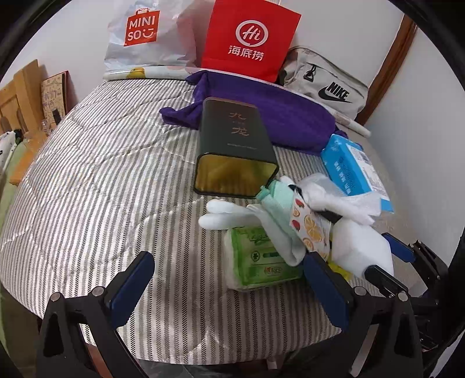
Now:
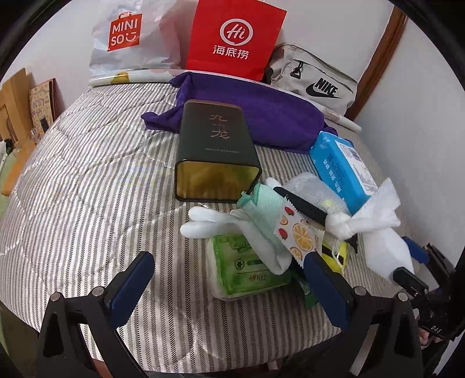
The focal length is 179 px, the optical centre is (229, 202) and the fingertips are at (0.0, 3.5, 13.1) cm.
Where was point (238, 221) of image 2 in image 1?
[256, 213]
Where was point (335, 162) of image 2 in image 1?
[346, 164]
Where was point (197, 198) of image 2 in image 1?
[214, 192]
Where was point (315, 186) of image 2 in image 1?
[327, 186]
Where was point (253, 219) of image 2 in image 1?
[270, 213]
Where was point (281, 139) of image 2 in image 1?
[292, 140]
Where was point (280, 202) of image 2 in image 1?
[292, 196]
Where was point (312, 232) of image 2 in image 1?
[320, 224]
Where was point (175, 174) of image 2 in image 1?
[196, 167]
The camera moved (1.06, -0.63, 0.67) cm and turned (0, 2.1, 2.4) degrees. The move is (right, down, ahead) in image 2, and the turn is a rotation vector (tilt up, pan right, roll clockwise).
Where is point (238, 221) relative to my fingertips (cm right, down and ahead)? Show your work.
Match in image 1: (256, 213)
Lens distortion: small
Corrected for the turn = (256, 213) rotated by (0, -2.1, -2.4) degrees = (250, 212)
Disparity in x = 250 - 238 = 12 px
Pixels from centre = 250 - 229 = 21 px
Depth = (focal length × move right - pixels from centre × move ahead) / disparity = (179 × 1.06 - 21 × 0.67) / 12 = (189.74 - 14.07) / 12 = 175.67 / 12 = 14.6 cm
Right of the camera = (x - centre x) × depth / focal length = (238 - 229) × 14.6 / 179 = 0.7 cm
Down from the camera = (y - centre y) × depth / focal length = (221 - 202) × 14.6 / 179 = 1.5 cm
From the fingertips = (right, down, depth) - fingertips = (0.7, 1.5, 14.6) - (0.0, 3.5, 13.1) = (0.7, -2.0, 1.5) cm
Between the fingers? no
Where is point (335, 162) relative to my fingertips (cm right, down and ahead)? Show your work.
Match in image 1: (346, 164)
Lens distortion: too large to triangulate
Estimated depth ≈ 23.7 cm
Right of the camera ≈ 16.4 cm
Down from the camera ≈ -6.2 cm
From the fingertips = (right, down, depth) - fingertips = (16.4, -6.2, 23.7) - (0.0, 3.5, 13.1) = (16.4, -9.7, 10.6) cm
Between the fingers? no
